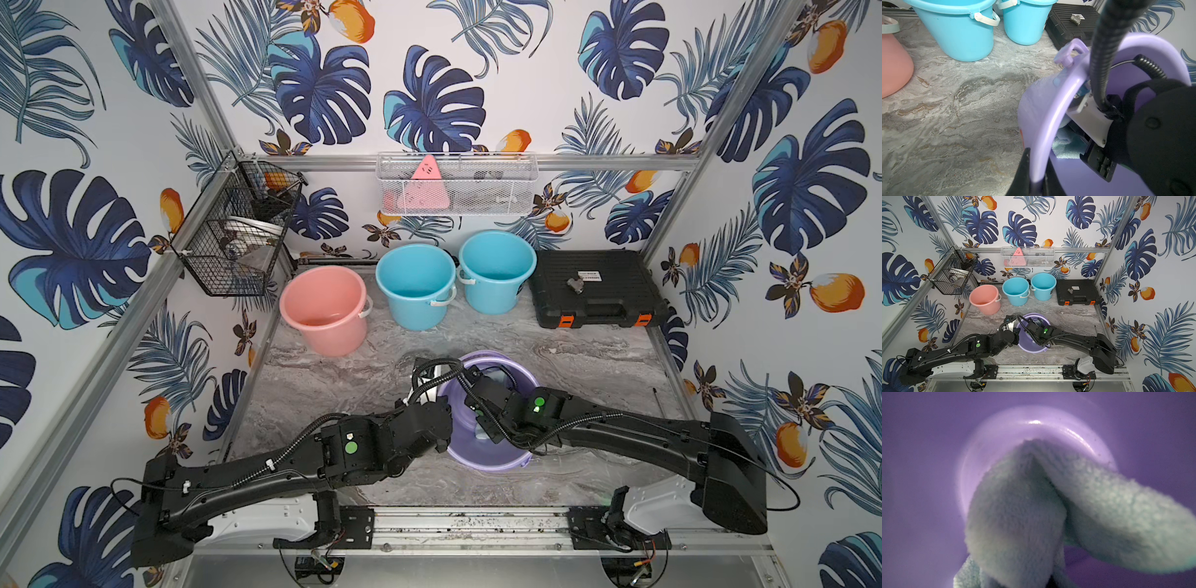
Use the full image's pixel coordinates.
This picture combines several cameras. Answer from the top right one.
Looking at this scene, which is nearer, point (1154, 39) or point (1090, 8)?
point (1154, 39)

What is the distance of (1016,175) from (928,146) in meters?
0.308

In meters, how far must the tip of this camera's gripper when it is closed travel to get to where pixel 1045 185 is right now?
0.035

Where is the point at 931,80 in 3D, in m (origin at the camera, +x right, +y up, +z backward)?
(-0.300, 0.034, -0.312)

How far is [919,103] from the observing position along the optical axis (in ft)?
0.932

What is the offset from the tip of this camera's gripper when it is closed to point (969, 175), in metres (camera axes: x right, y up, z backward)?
(-0.148, -0.119, -0.145)

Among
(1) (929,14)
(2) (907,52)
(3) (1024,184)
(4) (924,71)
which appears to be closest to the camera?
(3) (1024,184)

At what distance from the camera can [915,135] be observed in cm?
25.5

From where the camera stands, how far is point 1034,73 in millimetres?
401

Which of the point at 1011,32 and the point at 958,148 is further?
the point at 1011,32

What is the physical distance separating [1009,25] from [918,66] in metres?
0.300

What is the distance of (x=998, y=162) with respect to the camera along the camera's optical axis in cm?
26.0

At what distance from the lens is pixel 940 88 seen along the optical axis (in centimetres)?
30.6

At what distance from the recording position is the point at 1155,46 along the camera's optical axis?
7.3 centimetres

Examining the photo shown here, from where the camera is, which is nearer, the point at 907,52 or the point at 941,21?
the point at 941,21

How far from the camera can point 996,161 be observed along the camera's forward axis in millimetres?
260

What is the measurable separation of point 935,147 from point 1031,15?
42.4 centimetres

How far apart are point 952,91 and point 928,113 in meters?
0.072

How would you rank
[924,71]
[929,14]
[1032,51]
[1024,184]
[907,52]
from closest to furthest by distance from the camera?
[1024,184] → [929,14] → [907,52] → [924,71] → [1032,51]

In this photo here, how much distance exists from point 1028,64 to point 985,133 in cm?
25.8

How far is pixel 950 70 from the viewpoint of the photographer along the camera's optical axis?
1.095 feet

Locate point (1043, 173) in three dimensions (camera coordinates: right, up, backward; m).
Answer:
(0.004, -0.045, -0.066)

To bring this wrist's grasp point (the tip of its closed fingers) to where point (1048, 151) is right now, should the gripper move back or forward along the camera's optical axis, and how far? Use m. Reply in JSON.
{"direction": "back", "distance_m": 0.030}

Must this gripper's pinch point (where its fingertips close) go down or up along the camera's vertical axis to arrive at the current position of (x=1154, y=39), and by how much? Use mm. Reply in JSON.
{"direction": "up", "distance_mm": 83}

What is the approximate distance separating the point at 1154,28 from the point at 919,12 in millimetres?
835

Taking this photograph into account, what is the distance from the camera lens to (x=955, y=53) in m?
0.318

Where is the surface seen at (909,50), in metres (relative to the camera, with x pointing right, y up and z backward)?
(-0.393, 0.123, -0.339)
